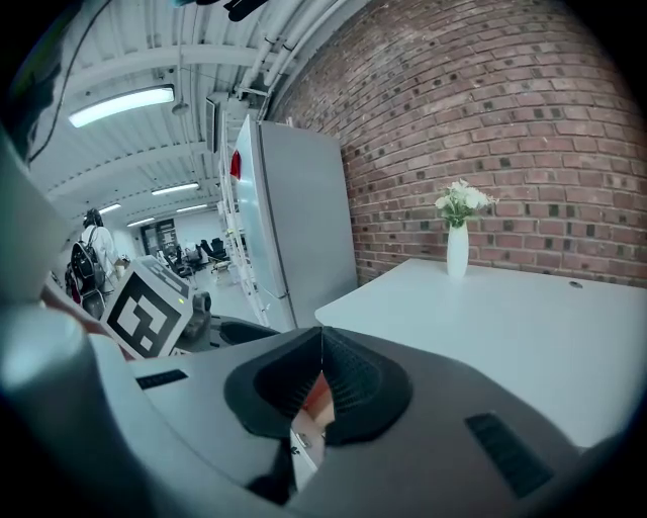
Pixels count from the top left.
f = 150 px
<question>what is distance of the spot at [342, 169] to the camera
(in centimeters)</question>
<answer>Around 85.7 centimeters</answer>
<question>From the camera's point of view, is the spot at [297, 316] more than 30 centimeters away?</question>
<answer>Yes</answer>
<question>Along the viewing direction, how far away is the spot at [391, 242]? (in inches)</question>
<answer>Around 31.9 inches</answer>
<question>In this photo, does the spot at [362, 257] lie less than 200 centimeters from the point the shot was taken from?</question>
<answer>Yes</answer>
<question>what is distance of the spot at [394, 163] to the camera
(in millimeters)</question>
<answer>Around 666 millimeters</answer>
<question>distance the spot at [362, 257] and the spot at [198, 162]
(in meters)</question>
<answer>Around 4.178 meters</answer>
